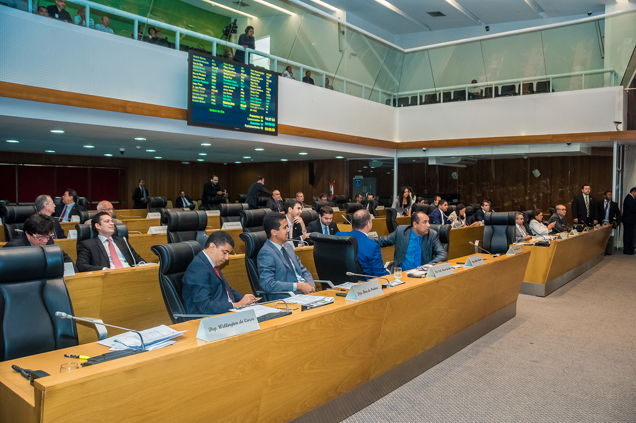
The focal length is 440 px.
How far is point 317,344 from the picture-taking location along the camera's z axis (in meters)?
2.34

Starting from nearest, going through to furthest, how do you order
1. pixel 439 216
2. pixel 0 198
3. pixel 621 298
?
1. pixel 621 298
2. pixel 439 216
3. pixel 0 198

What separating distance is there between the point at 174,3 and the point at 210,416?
7.29 m

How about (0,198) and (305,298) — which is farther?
(0,198)

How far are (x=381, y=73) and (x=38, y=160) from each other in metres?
10.7

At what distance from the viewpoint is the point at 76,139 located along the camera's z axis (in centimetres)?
900

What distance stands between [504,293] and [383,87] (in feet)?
28.8

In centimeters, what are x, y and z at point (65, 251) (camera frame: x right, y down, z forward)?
(-293, 47, 509)

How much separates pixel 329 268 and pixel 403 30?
597 inches

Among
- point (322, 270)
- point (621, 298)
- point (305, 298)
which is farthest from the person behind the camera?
point (621, 298)

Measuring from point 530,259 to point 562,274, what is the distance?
1.11 m

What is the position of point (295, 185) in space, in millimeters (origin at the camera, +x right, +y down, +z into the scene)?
(-791, -920, 15688)

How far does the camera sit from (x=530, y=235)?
23.5 ft

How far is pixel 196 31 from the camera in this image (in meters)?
7.49

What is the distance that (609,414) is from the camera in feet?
9.48

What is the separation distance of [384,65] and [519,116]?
12.5ft

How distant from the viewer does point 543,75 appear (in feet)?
35.3

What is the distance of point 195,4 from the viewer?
750 cm

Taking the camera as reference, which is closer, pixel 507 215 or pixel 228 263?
pixel 228 263

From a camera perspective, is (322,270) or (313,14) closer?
(322,270)

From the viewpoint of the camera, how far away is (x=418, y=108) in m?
12.4

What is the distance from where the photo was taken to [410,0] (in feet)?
45.0

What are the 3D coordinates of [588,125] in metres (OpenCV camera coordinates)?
(6.26, -2.00, 10.11)
